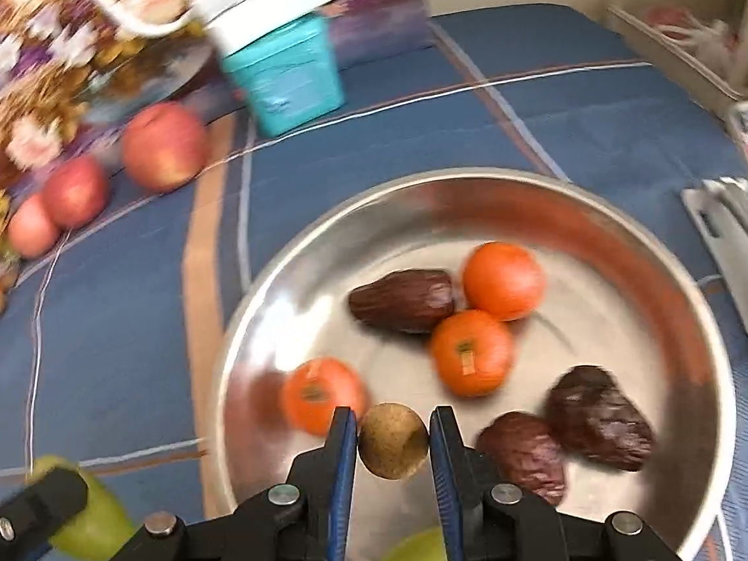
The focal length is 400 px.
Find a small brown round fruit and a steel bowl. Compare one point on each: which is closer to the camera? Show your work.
Small brown round fruit: pixel (391, 440), depth: about 11.4 cm
Steel bowl: pixel (620, 307), depth: about 17.5 cm
Depths: 11.4 < 17.5
Answer: small brown round fruit
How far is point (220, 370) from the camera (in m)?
0.17
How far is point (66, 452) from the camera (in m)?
0.21
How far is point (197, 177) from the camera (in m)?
0.29
